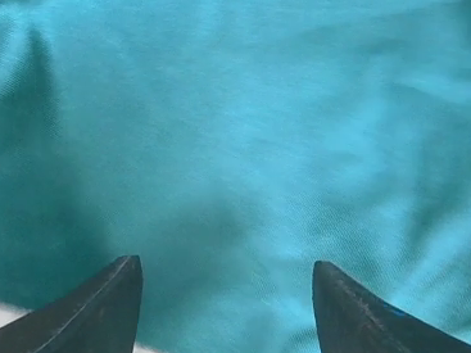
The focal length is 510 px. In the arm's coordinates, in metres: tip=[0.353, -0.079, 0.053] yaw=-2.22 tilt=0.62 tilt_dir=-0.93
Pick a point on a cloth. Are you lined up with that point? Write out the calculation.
Cloth: at (238, 93)
Spot straight below the gripper: (209, 237)
Offset right in the image ≈ 0.010 m
Offset up in the image ≈ 0.050 m
Image right, in the arm's axes = (cos(yaw), sin(yaw)) = (cos(-2.22), sin(-2.22)) = (-0.605, -0.797)
Image up, in the arm's axes = (-sin(yaw), cos(yaw)) = (0.797, -0.605)
Move = offset right * image right + offset up * image up = 0.010 * (-0.605, -0.797) + 0.050 * (0.797, -0.605) = (0.034, -0.038) m
Goal = tip + move = (0.353, -0.079) + (0.034, -0.038) = (0.387, -0.117) m
Distance to move = sqrt(0.034^2 + (-0.038)^2) = 0.051 m
Lined up (within 0.02 m)? 0.051 >= 0.02, so no
